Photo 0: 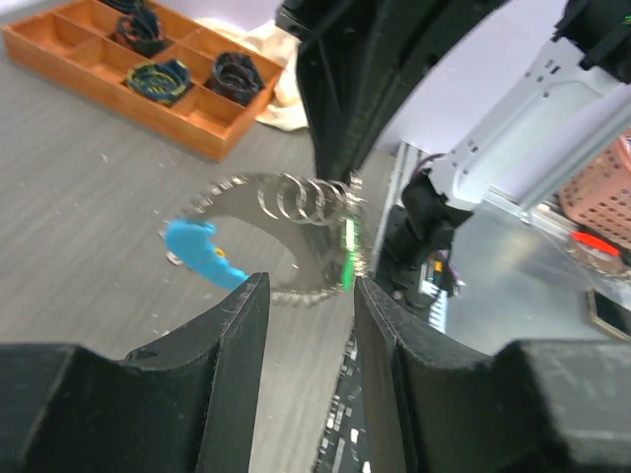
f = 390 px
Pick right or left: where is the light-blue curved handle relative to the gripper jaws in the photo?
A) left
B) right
A) left

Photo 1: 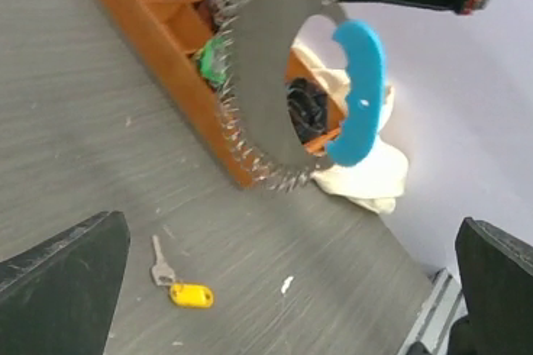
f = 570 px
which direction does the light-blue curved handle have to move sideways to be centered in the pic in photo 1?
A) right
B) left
B) left

